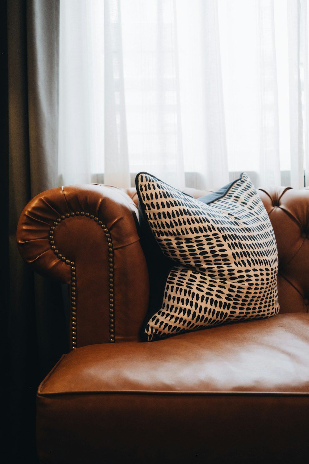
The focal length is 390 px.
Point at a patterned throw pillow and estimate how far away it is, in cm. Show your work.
Location: (209, 256)
Edges: (197, 200), (225, 321)
Size in the image = sqrt((225 - 197)^2 + (321 - 200)^2) = 124 px
Real size ≈ 29.5 cm
Depth = focal length * real size / size in the image = 390 * 29.5 / 124 = 92.8 cm
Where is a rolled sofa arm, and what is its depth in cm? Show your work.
Location: (90, 258)
Edges: (57, 188), (128, 340)
Size in the image = sqrt((128 - 57)^2 + (340 - 188)^2) = 168 px
Real size ≈ 37.9 cm
Depth = focal length * real size / size in the image = 390 * 37.9 / 168 = 88.0 cm
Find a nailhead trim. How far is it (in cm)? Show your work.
Location: (74, 272)
Edges: (76, 211), (109, 342)
Size in the image = sqrt((109 - 76)^2 + (342 - 211)^2) = 135 px
Real size ≈ 30.6 cm
Depth = focal length * real size / size in the image = 390 * 30.6 / 135 = 88.4 cm
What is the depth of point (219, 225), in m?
0.941
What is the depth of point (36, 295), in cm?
129.9
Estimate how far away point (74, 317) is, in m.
0.888
